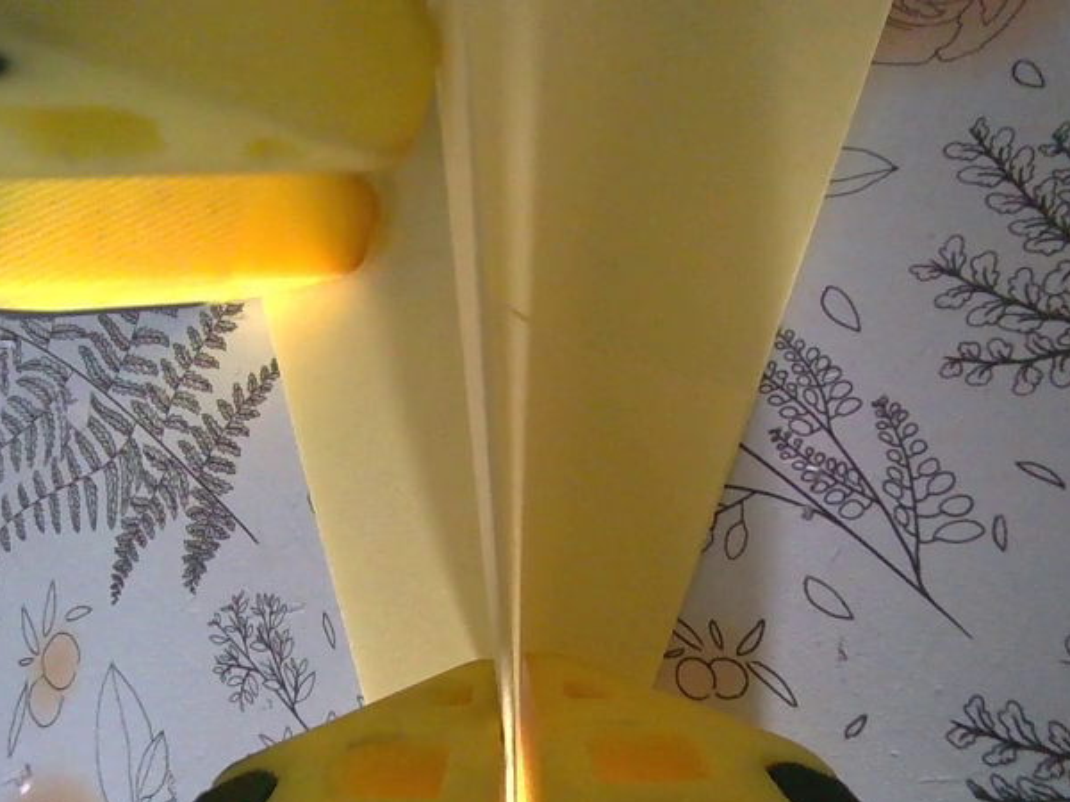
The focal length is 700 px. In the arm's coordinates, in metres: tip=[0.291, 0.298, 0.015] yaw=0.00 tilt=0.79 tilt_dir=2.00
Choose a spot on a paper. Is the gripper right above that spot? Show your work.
Paper: at (881, 613)
Spot straight below the gripper: (528, 690)
Gap right in the picture ≈ 0.045 m
Gap up in the picture ≈ 0.009 m
Picture right, in the arm's axes = (cos(yaw), sin(yaw)) = (cos(0.00), sin(0.00)) = (1.000, 0.000)
Picture up, in the arm's axes = (-sin(yaw), cos(yaw)) = (0.000, 1.000)
Move = gap right * picture right + gap up * picture up = 0.045 * (1.000, 0.000) + 0.009 * (0.000, 1.000) = (0.045, 0.009) m
Target = tip + move = (0.291, 0.298) + (0.045, 0.009) = (0.336, 0.307) m
Distance to move = sqrt(0.045^2 + 0.009^2) = 0.046 m
Lined up (within 0.02 m)? 0.046 >= 0.02, so no
